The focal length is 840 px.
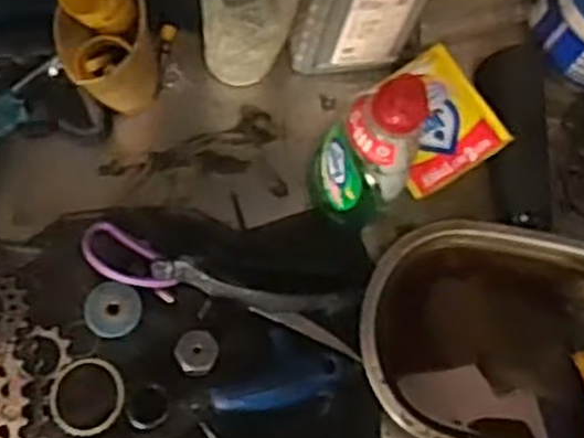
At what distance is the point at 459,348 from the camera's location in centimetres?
56.5

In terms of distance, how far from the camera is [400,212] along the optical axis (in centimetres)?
60.9

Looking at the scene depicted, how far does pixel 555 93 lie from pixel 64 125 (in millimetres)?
363

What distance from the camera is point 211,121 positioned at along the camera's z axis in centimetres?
62.3

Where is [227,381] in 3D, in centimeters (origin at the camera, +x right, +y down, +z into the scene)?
(-4.2, 10.4, 53.8)

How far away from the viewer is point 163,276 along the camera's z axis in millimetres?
546

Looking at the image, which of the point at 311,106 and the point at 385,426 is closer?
the point at 385,426

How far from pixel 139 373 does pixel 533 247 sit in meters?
0.277

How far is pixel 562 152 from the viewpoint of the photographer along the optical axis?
24.62 inches

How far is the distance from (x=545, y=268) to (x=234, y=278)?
0.213 metres

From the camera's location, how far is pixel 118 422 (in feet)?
1.698

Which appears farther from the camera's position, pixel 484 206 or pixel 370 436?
pixel 484 206

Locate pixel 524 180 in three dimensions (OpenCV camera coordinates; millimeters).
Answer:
(161, -27, 597)

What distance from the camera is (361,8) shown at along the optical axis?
0.541m

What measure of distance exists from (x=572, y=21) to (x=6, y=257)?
420 millimetres

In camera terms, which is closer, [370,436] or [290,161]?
[370,436]

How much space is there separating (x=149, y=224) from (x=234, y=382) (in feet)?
0.401

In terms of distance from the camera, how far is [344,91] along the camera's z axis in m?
0.625

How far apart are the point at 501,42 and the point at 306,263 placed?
0.240 m

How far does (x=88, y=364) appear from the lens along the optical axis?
0.535 metres

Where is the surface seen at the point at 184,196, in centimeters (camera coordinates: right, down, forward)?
(-7.6, -1.6, 58.8)
